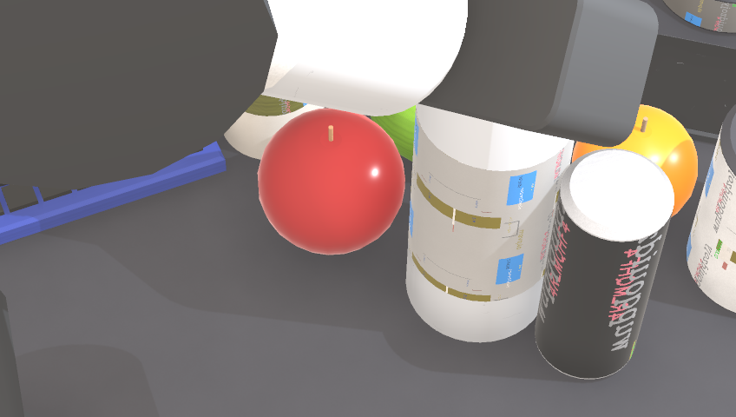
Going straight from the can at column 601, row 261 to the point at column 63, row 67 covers 0.429 m.
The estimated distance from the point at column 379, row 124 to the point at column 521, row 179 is 0.166 m.
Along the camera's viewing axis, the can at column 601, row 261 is 0.786 m out.
